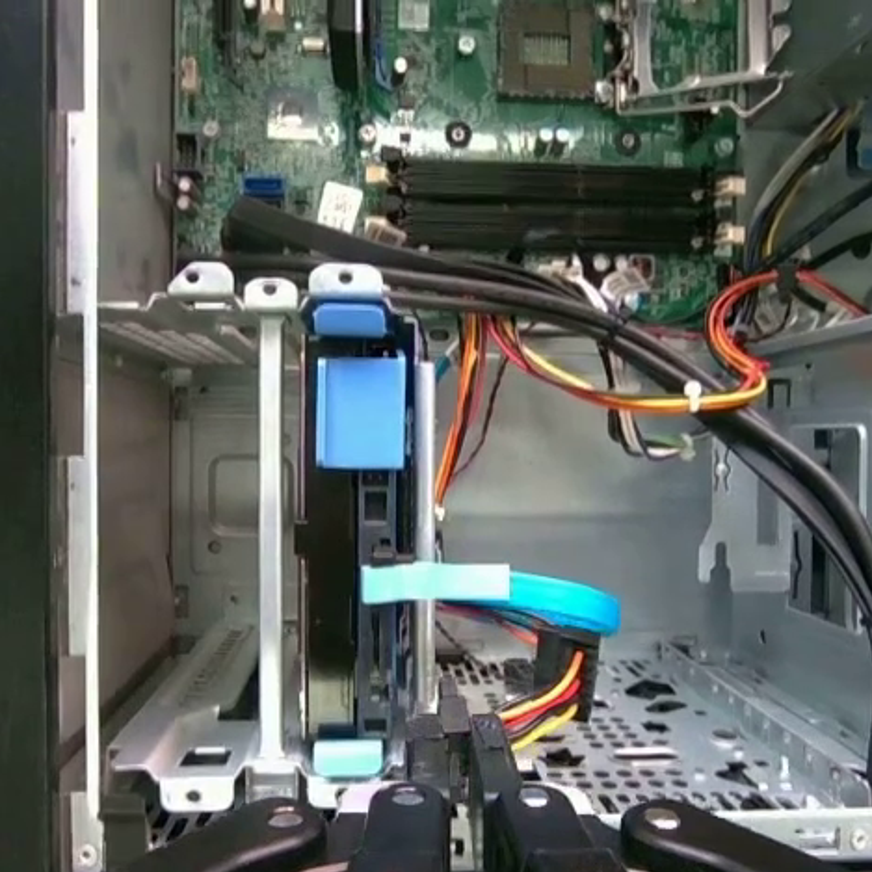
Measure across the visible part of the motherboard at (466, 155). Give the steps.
Actual size: about 24.3 cm
Edges: (176, 149), (737, 162)
Size in the image = sqrt((737 - 176)^2 + (162 - 149)^2) = 561 px
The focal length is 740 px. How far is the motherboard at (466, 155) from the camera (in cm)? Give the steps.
Distance = focal length * actual size / size in the image = 740 * 24.3 / 561 = 32.1 cm
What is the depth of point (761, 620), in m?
0.307
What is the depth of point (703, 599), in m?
0.344
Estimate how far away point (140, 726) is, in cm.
20.0
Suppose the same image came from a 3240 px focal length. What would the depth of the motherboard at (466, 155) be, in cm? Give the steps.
Distance = focal length * actual size / size in the image = 3240 * 24.3 / 561 = 140.3 cm
